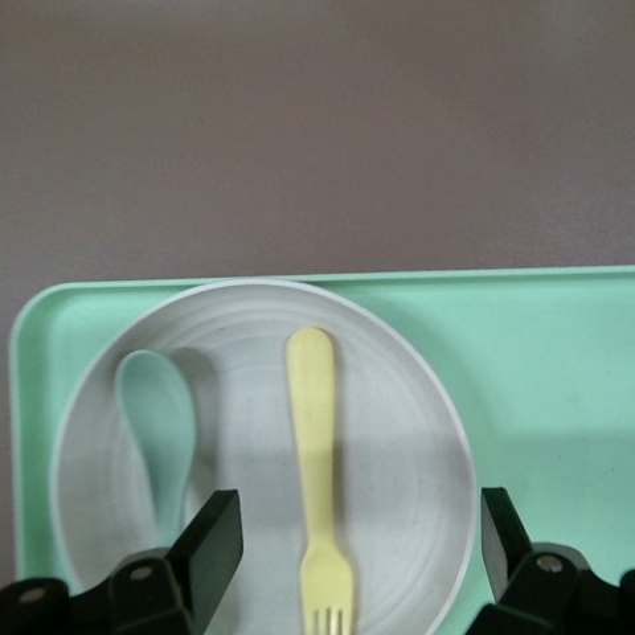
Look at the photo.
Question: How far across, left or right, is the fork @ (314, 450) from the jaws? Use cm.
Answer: 2.7 cm left

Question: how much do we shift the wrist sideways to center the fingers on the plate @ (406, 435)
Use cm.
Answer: 1.7 cm right

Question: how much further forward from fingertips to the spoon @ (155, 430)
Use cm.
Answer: around 8.2 cm

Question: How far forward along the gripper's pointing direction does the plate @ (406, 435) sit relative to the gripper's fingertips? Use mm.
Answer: around 84 mm

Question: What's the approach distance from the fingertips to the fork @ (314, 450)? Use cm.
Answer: around 8.2 cm

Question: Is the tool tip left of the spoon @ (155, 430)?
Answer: no

